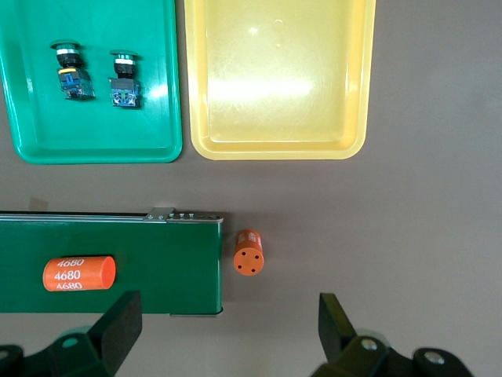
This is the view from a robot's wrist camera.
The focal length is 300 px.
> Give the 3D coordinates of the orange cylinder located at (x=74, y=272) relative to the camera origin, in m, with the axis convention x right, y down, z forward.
[-0.251, 0.116, 0.422]
